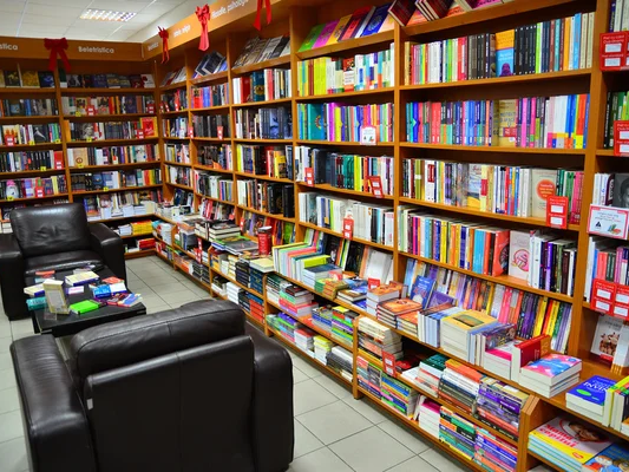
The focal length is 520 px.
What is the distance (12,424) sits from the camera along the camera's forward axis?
317 cm

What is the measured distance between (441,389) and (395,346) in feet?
1.43

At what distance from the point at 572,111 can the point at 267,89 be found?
8.58 feet

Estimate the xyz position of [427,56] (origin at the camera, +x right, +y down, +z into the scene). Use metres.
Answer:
(0.62, -0.98, 2.81)

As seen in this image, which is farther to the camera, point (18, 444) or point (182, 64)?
point (182, 64)

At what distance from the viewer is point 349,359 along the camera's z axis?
11.1ft

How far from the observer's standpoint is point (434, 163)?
288 cm

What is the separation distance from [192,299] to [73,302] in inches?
69.1

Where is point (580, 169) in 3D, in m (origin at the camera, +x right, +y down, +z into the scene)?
(1.17, -0.29, 2.29)

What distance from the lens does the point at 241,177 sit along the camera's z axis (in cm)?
528

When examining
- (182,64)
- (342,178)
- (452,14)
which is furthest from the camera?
(182,64)

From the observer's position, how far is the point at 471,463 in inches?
100

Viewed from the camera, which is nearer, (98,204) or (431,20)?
(431,20)

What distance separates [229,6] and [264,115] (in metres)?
0.90

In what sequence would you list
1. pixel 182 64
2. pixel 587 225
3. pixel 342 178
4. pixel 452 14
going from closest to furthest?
pixel 587 225
pixel 452 14
pixel 342 178
pixel 182 64

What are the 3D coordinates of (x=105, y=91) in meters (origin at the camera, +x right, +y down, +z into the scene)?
(-2.76, -1.91, 6.80)

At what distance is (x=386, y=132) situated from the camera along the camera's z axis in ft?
10.3

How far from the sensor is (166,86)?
657 centimetres

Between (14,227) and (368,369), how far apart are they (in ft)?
13.3

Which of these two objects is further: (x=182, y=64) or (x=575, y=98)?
(x=182, y=64)

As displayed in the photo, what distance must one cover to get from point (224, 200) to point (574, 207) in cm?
374

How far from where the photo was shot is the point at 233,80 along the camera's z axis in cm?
478

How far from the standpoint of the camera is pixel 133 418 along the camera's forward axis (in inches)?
78.6
